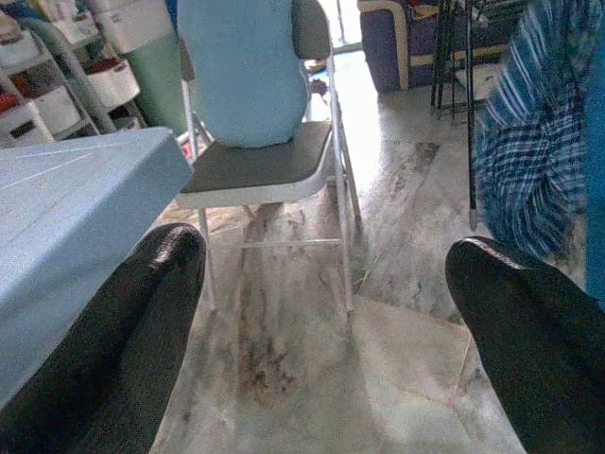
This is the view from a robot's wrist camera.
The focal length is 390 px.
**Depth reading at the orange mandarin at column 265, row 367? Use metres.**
I don't see an orange mandarin.

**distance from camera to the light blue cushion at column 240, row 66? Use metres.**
0.912 m

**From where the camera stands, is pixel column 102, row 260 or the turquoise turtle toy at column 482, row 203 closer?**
I don't see any turquoise turtle toy in this image.

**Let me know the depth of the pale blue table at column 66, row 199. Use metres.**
0.245 m

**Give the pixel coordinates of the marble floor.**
column 312, row 360

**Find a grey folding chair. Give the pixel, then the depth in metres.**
column 260, row 165, 0.894 m

